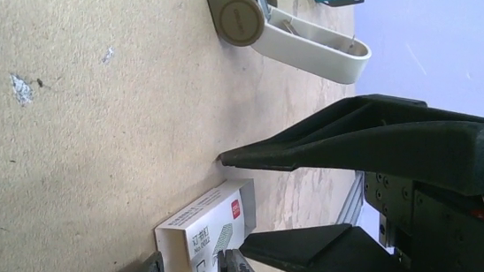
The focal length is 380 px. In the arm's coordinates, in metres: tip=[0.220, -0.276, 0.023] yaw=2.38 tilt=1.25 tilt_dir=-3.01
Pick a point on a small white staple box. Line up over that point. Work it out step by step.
Small white staple box: pixel (210, 227)
Spot straight below the gripper: (190, 257)
Error right in the picture ≈ 0.016 m
Error up in the picture ≈ 0.011 m
Picture right, in the arm's axes = (cos(yaw), sin(yaw)) = (cos(2.38), sin(2.38)) = (-0.724, 0.690)
Picture up, in the arm's axes = (-sin(yaw), cos(yaw)) = (-0.690, -0.724)
Move = error right · picture right + error up · picture up = 0.016 · (-0.724, 0.690) + 0.011 · (-0.690, -0.724) = (-0.019, 0.003) m
New position = tip + move = (0.220, -0.276) + (-0.019, 0.003) = (0.201, -0.273) m
Distance to move = √((-0.019)² + 0.003²) = 0.019 m
Lined up to begin with (within 0.02 m)? 0.019 < 0.02, so yes
